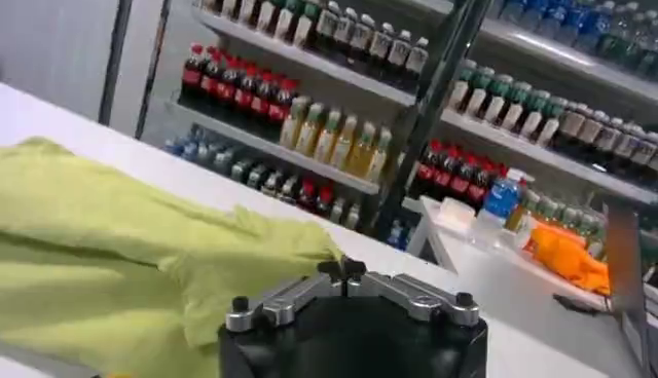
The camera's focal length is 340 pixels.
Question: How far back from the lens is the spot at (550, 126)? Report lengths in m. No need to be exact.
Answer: 1.3

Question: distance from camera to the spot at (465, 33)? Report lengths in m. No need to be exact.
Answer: 1.1

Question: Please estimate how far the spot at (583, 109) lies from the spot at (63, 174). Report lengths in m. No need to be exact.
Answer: 1.5

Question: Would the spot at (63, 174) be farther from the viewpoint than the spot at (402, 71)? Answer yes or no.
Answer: No

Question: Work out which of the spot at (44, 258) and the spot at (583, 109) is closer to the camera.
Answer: spot at (44, 258)

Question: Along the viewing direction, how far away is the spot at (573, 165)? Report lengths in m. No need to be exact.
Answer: 1.2

